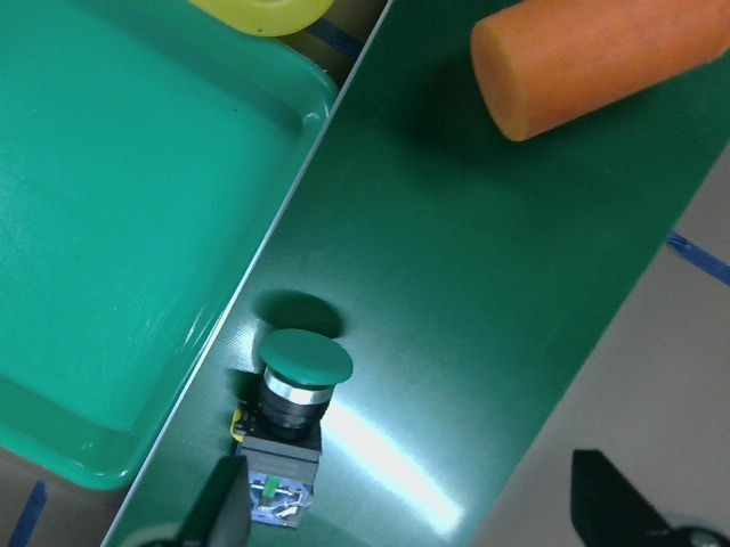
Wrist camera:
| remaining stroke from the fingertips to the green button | 6 cm |
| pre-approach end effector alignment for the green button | left by 4 cm, up by 2 cm |
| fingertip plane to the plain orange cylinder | 2 cm |
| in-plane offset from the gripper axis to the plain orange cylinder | right by 5 cm, up by 12 cm |
